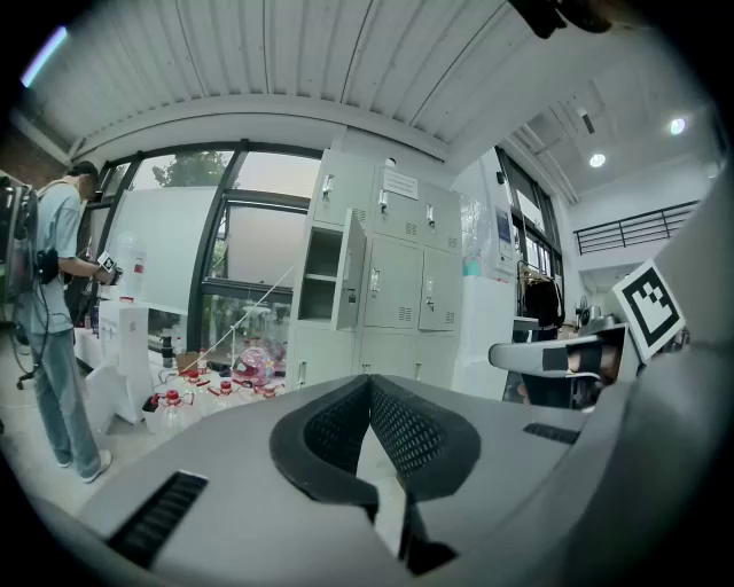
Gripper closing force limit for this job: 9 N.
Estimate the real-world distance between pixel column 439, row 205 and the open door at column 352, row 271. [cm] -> 79 cm
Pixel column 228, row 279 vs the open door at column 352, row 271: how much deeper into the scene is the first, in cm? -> 70 cm
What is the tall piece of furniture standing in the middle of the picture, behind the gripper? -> It is a set of lockers.
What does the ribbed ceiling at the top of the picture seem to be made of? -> Corrugated metal
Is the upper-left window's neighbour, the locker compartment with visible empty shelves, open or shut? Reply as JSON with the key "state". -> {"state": "open"}
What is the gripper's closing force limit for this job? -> 9 N
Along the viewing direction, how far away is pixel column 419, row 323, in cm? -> 91 cm
